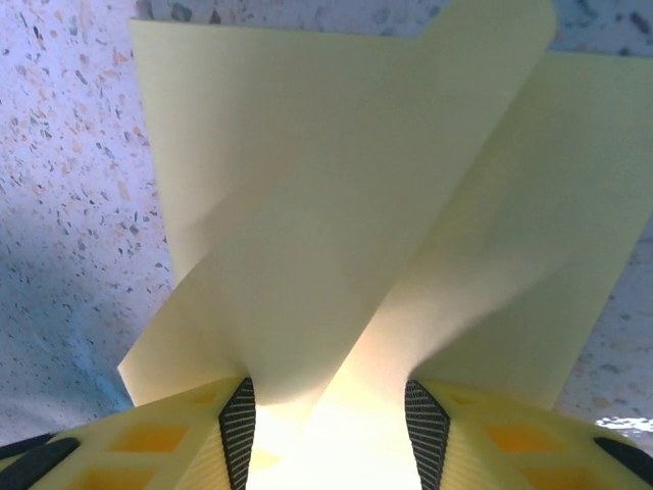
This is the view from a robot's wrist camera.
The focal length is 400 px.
Q: Camera-to-spot at (316, 330) range?
A: It's 87mm away.
Q: Camera-to-spot at (470, 191) range?
A: It's 65mm away.
Q: Camera-to-spot at (261, 319) range?
A: It's 88mm away.
Q: Camera-to-spot at (328, 470) range?
A: It's 118mm away.
Q: Camera-to-spot at (364, 166) range?
A: It's 69mm away.
